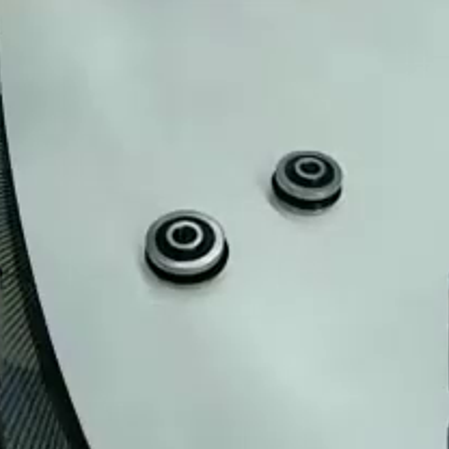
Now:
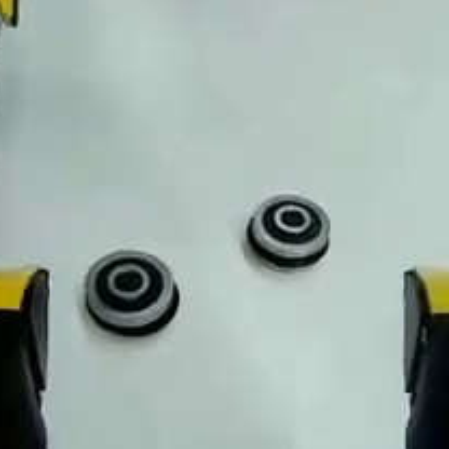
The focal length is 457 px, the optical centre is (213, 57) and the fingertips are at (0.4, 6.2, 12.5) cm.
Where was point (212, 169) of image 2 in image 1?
[227, 137]
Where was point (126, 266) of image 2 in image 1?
[181, 223]
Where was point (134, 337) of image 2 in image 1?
[193, 285]
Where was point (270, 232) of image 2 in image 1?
[293, 180]
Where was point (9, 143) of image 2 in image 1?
[31, 136]
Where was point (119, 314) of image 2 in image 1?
[179, 264]
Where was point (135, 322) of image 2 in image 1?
[193, 270]
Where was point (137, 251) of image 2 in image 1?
[188, 210]
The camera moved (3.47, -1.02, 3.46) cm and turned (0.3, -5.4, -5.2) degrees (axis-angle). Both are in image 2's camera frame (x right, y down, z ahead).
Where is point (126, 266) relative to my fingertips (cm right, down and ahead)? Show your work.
In image 1: (181, 223)
Lens distortion: noticeable, but triangulation still works here
With the camera's turn undone = (181, 223) rotated by (-0.3, 5.4, 5.2) degrees = (209, 223)
Shift in x = 209 − 126 = 83 px
Pixels from centre = 209 − 213 = -4 px
Depth = (focal length × move right − pixels from centre × move ahead) ÷ shift = (457 × 3.47 − (-4) × 3.46) ÷ 83 = (1585.79 − (-13.84)) ÷ 83 = 1599.63 ÷ 83 = 19.3 cm
Right of the camera ≈ -4.0 cm
Down from the camera ≈ 9.7 cm
Offset = (right, down, depth) − fingertips = (-4.0, 9.7, 19.3) − (0.4, 6.2, 12.5) = (-4.4, 3.5, 6.8) cm
Between the fingers? no
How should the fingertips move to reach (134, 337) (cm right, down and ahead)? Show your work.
In image 1: (193, 285)
Lens distortion: too large to triangulate
Depth by eye ≈ 17.8 cm
Right of the camera ≈ -3.6 cm
Down from the camera ≈ 12.8 cm
Offset = (right, down, depth) − fingertips = (-3.6, 12.8, 17.8) − (0.4, 6.2, 12.5) = (-4.0, 6.6, 5.3) cm
Between the fingers? no
